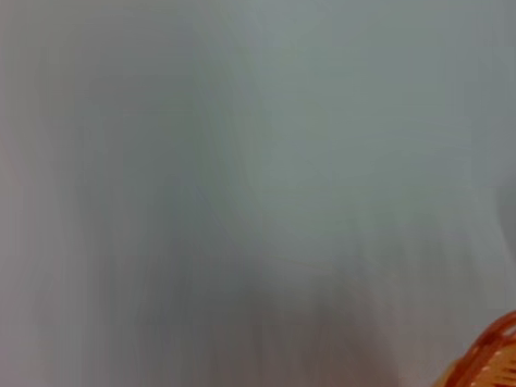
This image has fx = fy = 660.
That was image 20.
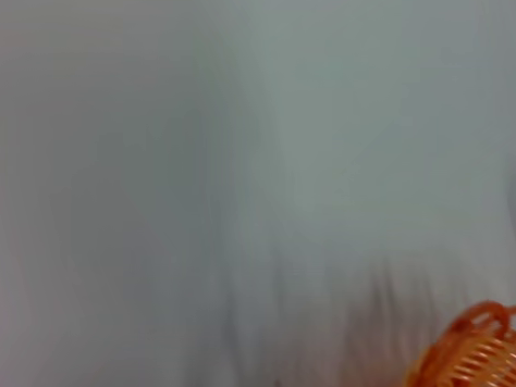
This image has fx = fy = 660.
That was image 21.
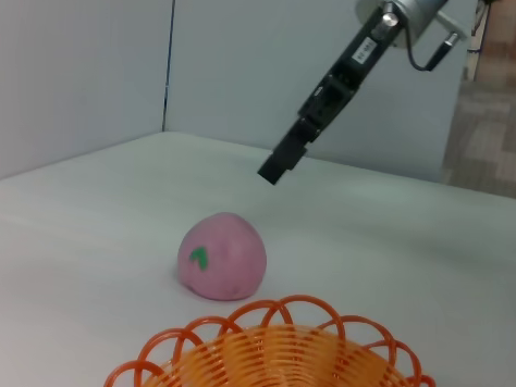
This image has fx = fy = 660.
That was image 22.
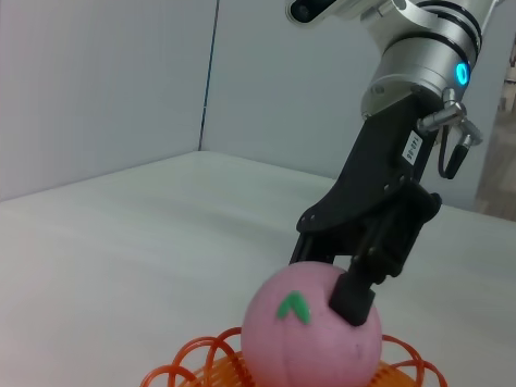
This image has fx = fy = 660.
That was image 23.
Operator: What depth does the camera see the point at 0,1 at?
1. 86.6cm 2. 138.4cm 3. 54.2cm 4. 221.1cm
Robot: 3.
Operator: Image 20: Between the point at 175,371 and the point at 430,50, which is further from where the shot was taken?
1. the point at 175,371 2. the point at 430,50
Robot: 2.
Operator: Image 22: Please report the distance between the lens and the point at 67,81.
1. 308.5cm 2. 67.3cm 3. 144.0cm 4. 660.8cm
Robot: 2.
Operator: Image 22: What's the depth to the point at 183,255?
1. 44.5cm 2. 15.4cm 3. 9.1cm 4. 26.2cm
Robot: 1.
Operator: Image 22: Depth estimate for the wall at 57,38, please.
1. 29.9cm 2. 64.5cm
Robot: 2.
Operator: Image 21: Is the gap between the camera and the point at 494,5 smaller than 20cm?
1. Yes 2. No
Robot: 2.
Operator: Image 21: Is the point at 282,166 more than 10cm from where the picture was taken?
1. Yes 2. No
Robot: 1.
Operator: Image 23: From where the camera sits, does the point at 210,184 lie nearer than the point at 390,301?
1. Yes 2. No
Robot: 2.
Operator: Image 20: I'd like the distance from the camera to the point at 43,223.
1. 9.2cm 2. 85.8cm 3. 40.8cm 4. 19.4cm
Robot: 4.
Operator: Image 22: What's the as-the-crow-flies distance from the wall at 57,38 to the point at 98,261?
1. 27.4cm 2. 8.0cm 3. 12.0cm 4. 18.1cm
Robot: 1.
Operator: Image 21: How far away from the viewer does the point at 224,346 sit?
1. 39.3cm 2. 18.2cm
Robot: 2.
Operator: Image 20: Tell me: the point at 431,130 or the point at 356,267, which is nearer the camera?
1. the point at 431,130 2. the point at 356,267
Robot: 2.
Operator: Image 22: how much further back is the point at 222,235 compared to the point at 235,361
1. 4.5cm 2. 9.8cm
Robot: 2.
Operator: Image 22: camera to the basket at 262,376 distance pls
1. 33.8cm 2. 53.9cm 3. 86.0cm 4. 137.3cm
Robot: 1.
